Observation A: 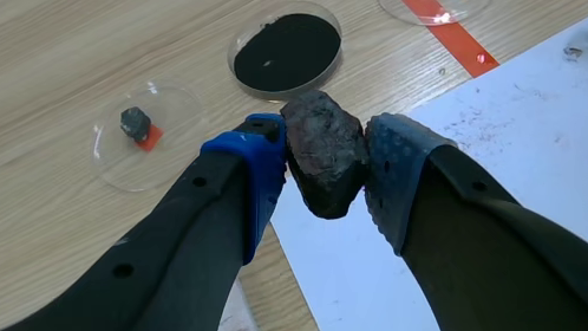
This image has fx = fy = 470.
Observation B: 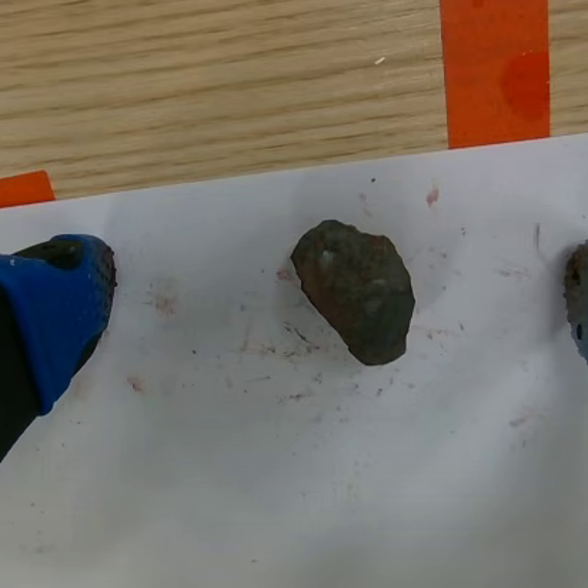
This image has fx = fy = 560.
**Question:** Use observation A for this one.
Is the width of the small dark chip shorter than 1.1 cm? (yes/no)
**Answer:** no

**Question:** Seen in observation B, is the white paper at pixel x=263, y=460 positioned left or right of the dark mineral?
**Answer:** left

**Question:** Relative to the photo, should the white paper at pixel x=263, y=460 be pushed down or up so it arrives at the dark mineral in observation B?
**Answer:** up

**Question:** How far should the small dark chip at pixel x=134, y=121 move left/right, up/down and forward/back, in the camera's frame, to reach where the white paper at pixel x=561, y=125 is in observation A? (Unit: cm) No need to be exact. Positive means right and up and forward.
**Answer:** (28, 0, -6)

